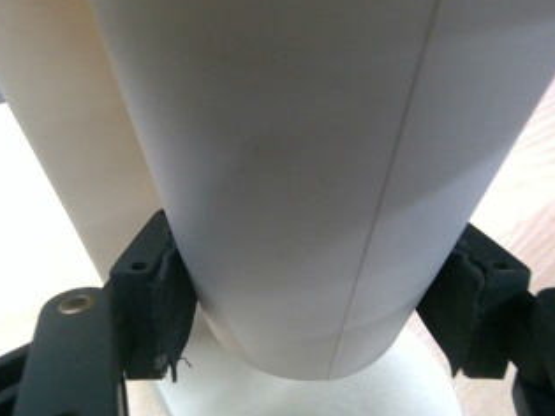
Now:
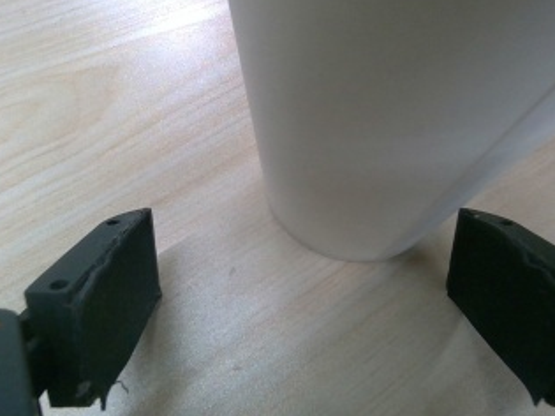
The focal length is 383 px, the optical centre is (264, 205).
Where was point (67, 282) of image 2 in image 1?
on the gripper
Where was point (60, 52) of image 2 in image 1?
out of view
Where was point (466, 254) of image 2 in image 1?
on the gripper
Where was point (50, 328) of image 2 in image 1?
on the gripper
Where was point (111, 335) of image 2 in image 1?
on the gripper
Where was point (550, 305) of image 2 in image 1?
on the gripper
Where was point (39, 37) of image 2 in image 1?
out of view
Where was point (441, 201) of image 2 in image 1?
moved
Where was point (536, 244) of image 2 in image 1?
on the gripper
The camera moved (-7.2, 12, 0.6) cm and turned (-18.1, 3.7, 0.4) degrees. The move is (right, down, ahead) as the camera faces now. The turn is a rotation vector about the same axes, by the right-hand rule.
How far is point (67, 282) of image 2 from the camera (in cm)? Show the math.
Match in image 1: it moves with the camera, so can't triangulate
Depth by eye: about 6.2 cm
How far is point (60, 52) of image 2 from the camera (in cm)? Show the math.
Match in image 1: out of view, so can't triangulate
Depth by eye: about 15.4 cm
